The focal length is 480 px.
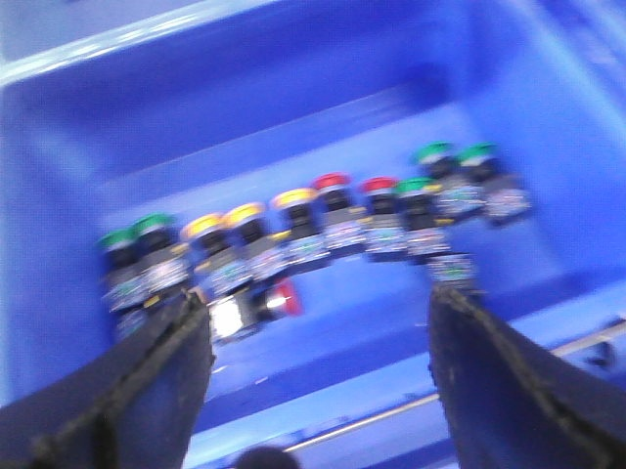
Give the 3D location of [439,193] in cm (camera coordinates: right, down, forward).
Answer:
(11.7, -1.8, 44.8)

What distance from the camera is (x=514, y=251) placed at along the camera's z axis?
44.3cm

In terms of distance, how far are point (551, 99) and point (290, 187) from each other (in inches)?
9.86

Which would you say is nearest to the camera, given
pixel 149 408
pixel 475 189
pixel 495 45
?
pixel 149 408

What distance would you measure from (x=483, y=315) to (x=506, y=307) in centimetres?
36.0

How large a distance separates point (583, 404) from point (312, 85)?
0.458 m

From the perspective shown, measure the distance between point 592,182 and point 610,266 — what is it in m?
0.070

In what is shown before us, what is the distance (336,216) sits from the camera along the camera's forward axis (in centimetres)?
44.7

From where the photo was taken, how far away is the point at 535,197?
433 millimetres

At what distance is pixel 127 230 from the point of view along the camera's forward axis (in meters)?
0.457

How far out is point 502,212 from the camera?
0.432 meters

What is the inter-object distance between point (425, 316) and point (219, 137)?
280 mm

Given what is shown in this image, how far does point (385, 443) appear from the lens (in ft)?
1.253

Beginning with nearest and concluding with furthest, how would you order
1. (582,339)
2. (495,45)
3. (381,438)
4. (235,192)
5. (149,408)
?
(149,408) → (582,339) → (381,438) → (495,45) → (235,192)

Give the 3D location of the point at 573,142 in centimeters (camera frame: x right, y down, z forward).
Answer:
(19.2, -5.2, 35.8)

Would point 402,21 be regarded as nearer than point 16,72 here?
No

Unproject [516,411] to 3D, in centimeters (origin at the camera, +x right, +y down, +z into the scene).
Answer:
(3.3, 3.2, 7.8)

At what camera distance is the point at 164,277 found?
43.4 cm

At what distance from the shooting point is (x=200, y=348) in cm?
10.8

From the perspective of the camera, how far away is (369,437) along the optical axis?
38.5 cm

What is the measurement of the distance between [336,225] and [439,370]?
335 mm

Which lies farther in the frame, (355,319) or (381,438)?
(355,319)

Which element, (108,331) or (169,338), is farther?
(108,331)
